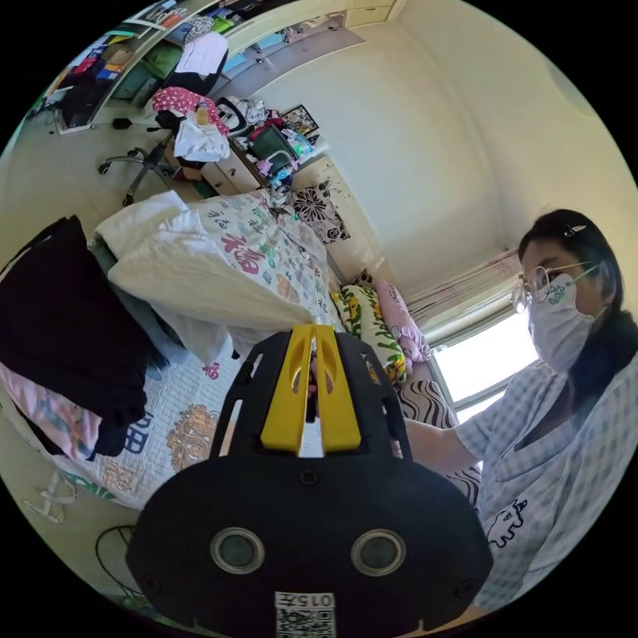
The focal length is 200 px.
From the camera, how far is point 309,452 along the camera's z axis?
581mm

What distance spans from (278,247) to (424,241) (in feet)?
5.827

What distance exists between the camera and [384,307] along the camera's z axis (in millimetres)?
1662

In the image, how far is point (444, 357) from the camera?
178.5cm

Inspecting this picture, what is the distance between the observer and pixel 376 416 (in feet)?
0.223

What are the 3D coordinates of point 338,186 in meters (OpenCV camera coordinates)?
(0.192, -1.295, 1.697)

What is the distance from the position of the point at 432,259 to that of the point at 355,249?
0.989m

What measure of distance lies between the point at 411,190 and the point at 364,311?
1404 millimetres

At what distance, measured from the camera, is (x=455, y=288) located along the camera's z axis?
1839 mm

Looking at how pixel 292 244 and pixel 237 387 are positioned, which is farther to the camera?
pixel 292 244

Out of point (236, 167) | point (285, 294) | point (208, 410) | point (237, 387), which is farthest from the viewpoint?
point (236, 167)

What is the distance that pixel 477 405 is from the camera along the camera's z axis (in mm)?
1274

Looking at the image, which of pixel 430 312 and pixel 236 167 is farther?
pixel 430 312

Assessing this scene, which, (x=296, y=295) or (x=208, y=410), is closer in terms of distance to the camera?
(x=208, y=410)

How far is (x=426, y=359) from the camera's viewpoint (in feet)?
5.398

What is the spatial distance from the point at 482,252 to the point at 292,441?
2.988 m

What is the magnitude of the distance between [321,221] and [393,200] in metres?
0.855

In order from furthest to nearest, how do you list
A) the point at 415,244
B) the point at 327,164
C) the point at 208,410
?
the point at 415,244 > the point at 327,164 > the point at 208,410

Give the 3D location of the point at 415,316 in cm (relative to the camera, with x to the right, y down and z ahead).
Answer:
(102.3, -3.2, 197.4)

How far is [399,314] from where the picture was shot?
153.6cm

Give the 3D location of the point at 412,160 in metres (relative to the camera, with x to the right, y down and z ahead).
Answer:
(0.942, -1.585, 1.485)

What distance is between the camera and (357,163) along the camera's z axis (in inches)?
61.96

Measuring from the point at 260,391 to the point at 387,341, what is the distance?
4.729ft
